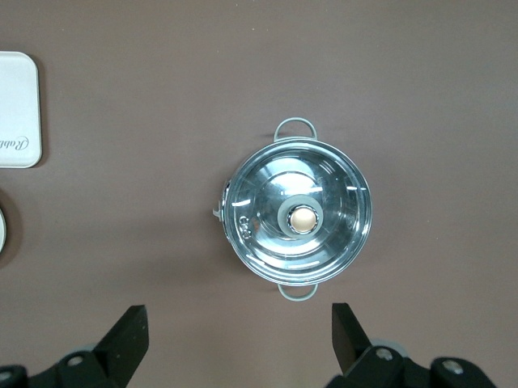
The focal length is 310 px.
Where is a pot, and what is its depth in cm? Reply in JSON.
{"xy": [299, 218], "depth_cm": 46.7}
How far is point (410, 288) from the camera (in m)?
0.656
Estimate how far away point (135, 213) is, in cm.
63.2
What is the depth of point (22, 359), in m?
0.650
